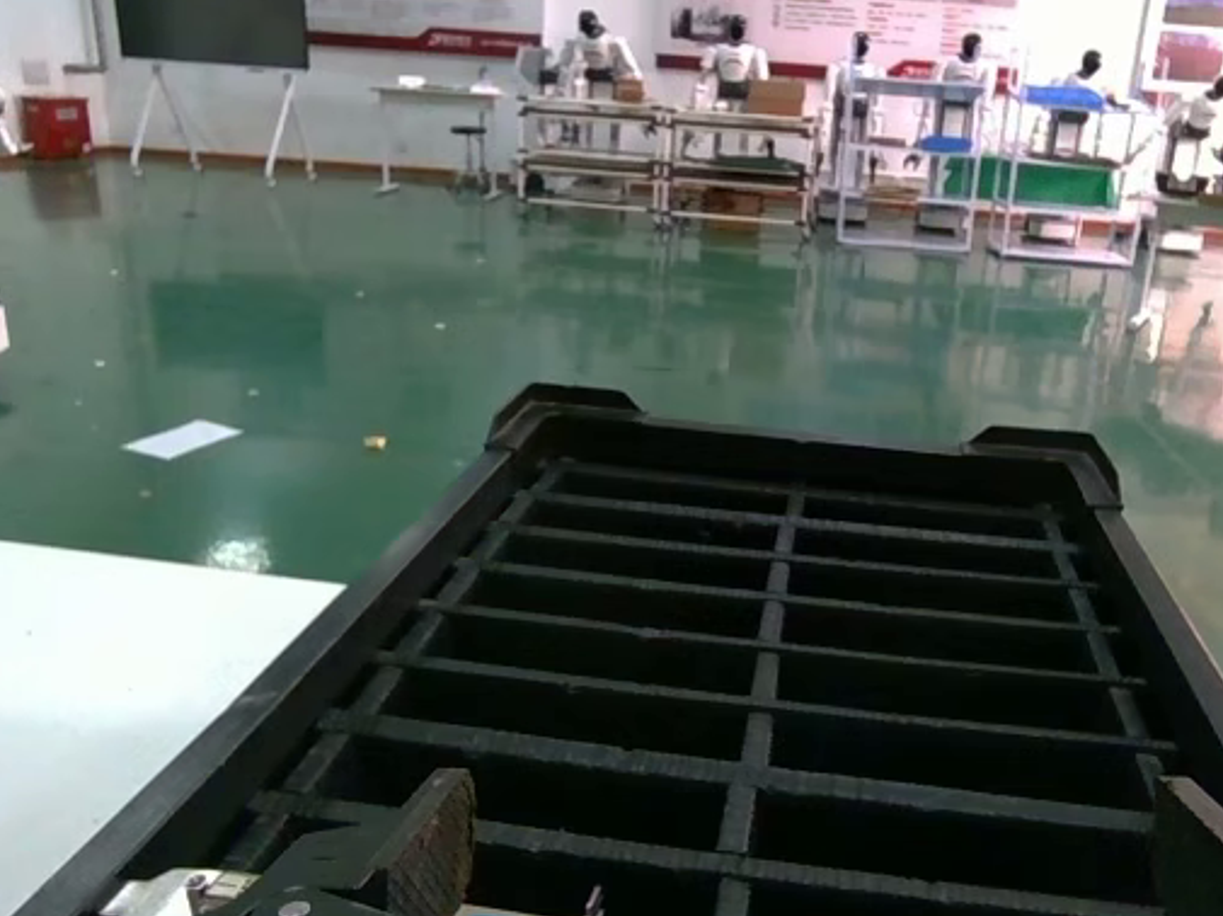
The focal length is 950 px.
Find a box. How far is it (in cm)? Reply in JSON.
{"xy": [56, 124], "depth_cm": 613.8}
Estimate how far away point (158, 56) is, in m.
6.13
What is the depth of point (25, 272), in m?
4.06
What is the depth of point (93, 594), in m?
0.61
